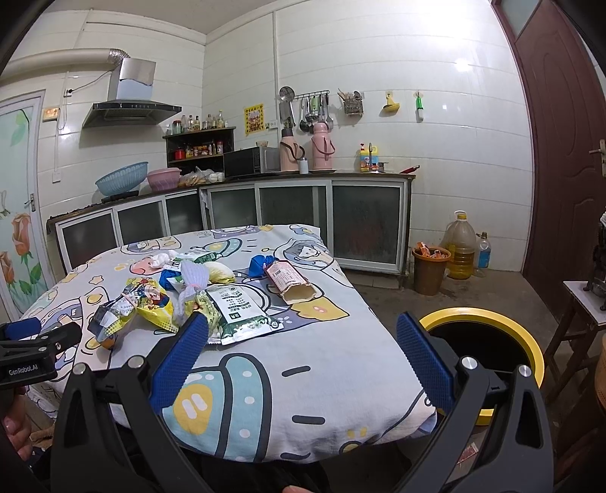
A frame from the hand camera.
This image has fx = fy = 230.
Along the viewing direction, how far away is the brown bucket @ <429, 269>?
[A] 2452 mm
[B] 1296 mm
B
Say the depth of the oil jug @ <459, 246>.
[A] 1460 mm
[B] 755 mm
A
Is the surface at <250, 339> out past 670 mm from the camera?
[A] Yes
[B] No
B
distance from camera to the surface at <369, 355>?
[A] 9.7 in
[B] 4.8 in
A
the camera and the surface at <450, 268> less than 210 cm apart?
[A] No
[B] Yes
B
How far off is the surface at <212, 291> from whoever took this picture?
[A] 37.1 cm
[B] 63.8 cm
A
